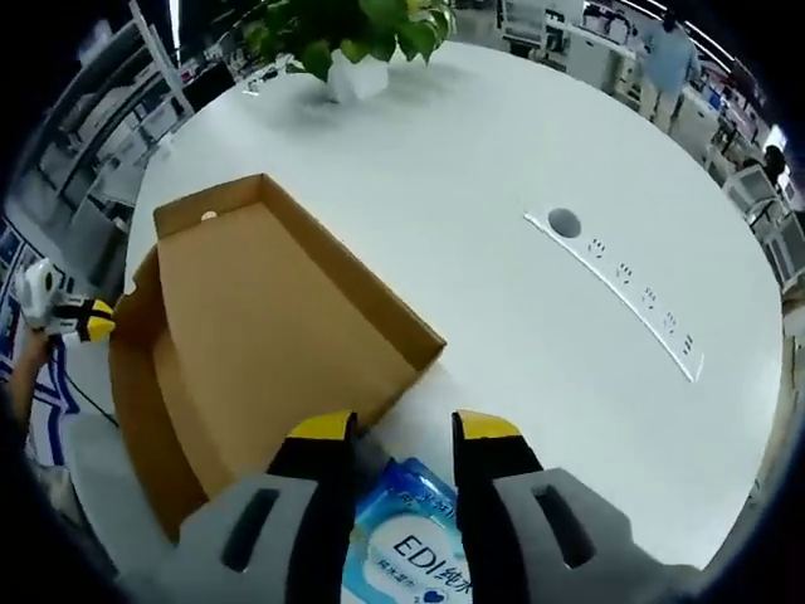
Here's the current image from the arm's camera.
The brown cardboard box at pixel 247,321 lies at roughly 18.3 cm from the camera.
